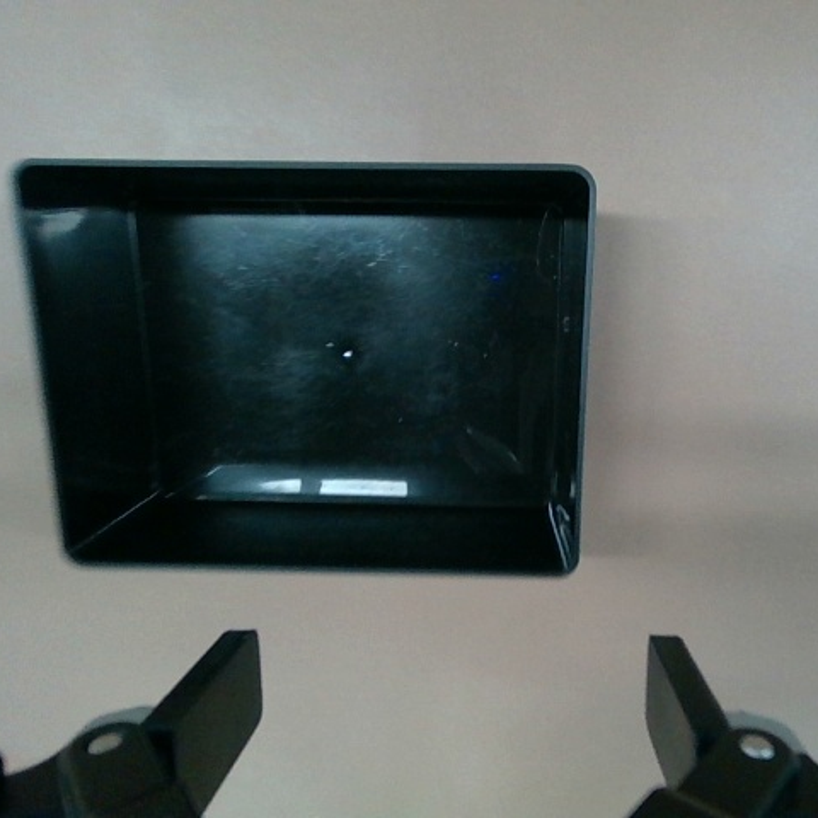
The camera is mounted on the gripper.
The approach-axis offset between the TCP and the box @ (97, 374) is 28.2 cm.
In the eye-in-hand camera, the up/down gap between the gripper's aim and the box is 5.3 cm up.
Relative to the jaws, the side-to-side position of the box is 25.6 cm left.
